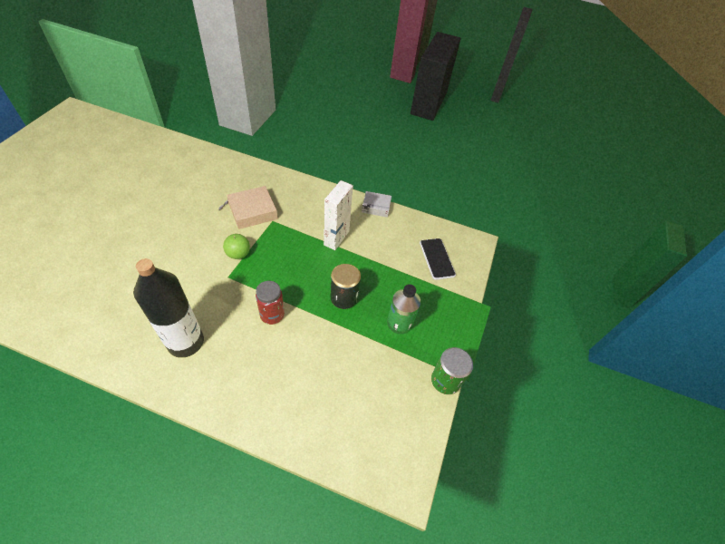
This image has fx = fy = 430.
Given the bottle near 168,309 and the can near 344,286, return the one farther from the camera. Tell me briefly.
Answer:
The can, by depth.
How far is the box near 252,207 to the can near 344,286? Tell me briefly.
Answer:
It's about 0.431 meters.
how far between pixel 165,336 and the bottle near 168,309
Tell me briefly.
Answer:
They're about 0.110 meters apart.
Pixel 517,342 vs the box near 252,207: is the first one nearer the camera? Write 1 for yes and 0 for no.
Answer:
0
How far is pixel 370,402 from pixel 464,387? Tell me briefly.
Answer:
My estimate is 0.826 meters.
